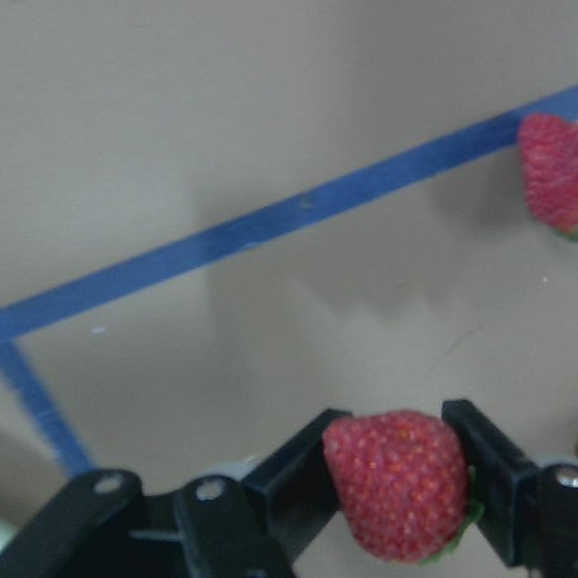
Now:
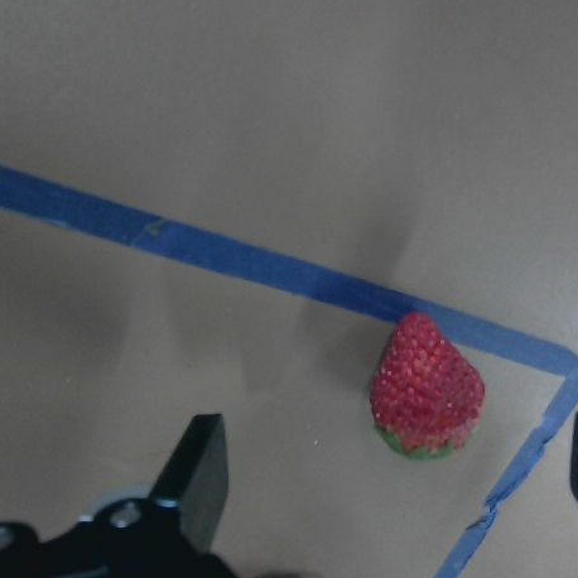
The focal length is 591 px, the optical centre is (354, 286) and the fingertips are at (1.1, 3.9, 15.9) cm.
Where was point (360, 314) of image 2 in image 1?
[490, 155]
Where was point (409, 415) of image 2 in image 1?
out of view
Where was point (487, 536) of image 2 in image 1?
out of view
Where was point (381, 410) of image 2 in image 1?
[557, 221]
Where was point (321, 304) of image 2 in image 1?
[458, 168]
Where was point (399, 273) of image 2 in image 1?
[496, 96]
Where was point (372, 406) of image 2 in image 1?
[547, 224]
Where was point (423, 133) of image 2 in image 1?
out of view
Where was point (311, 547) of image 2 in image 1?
out of view
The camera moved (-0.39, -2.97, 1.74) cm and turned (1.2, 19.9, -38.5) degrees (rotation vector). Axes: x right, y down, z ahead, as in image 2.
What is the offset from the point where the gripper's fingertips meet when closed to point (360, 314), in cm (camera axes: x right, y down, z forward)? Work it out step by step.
Match in image 1: (490, 155)
Lens distortion: small
Corrected for the turn = (490, 155) rotated by (-1.2, -19.9, 38.5) degrees = (343, 215)
Shift in y = 215 - 314 = -99 px
Pixels from centre = 215 - 286 = -71 px
Depth = (focal length × move down - pixels from centre × move ahead) / shift = (591 × (-2.97) - (-71) × 1.74) / (-99) = (-1755.27 - (-123.54)) / (-99) = -1631.73 / (-99) = 16.5 cm
Right of the camera = (x - centre x) × depth / focal length = (360 - 354) × 16.5 / 591 = 0.2 cm
Down from the camera = (y - centre y) × depth / focal length = (314 - 286) × 16.5 / 591 = 0.8 cm
From the fingertips = (right, down, depth) - fingertips = (0.2, 0.8, 16.5) - (1.1, 3.9, 15.9) = (-0.9, -3.1, 0.6) cm
Between the fingers? no
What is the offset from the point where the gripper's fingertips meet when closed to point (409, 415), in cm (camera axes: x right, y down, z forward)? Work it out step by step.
Match in image 1: out of view, so can't triangulate
Depth by eye ≈ 15.3 cm
Right of the camera = (x - centre x) × depth / focal length = (409 - 354) × 15.3 / 591 = 1.4 cm
Down from the camera = (y - centre y) × depth / focal length = (415 - 286) × 15.3 / 591 = 3.3 cm
From the fingertips = (right, down, depth) - fingertips = (1.4, 3.3, 15.3) - (1.1, 3.9, 15.9) = (0.3, -0.6, -0.6) cm
Between the fingers? yes
